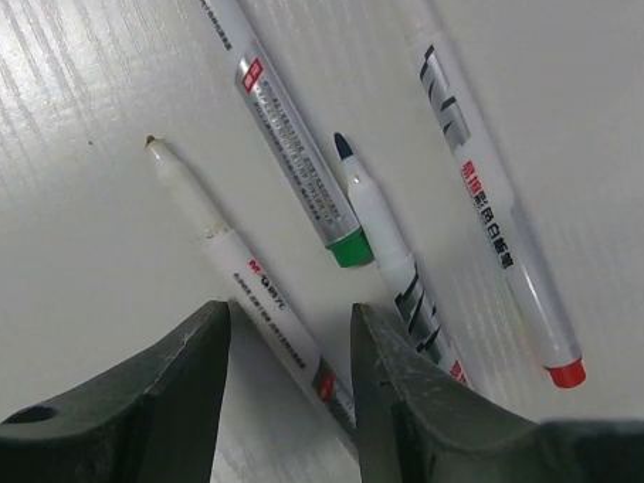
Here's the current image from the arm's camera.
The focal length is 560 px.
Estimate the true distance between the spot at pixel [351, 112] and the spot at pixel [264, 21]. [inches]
1.2 inches
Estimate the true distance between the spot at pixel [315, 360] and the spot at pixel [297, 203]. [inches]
1.7 inches
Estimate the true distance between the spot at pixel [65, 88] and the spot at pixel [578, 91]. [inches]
5.1 inches
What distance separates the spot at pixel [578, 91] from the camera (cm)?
14.4 centimetres
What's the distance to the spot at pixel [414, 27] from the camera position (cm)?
13.7 centimetres
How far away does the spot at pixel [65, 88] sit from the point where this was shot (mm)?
138 millimetres
